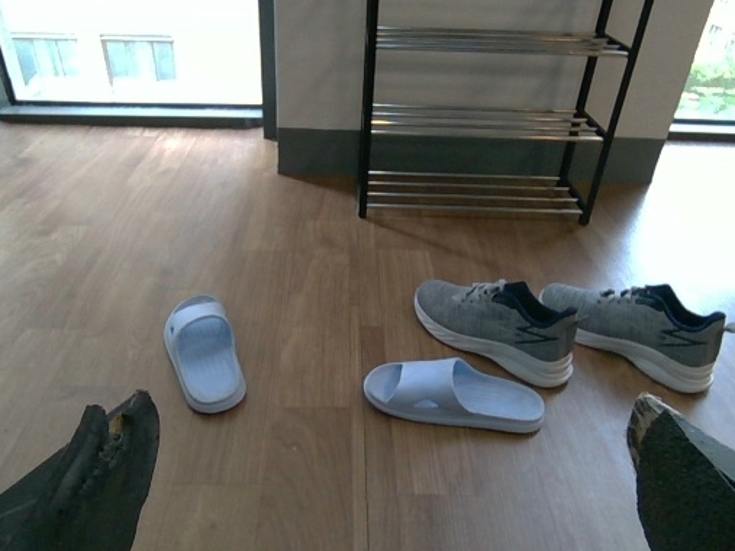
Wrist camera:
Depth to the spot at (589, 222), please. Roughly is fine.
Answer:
The camera is 1261 millimetres from the spot at (589, 222).
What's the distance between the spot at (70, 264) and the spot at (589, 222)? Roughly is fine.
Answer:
Just about 1050 millimetres.
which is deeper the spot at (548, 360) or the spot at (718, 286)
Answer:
The spot at (718, 286) sits farther back.
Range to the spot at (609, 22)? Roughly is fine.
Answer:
I'd estimate 1259 millimetres.
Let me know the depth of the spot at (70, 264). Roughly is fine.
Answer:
Somewhere near 1041 millimetres.
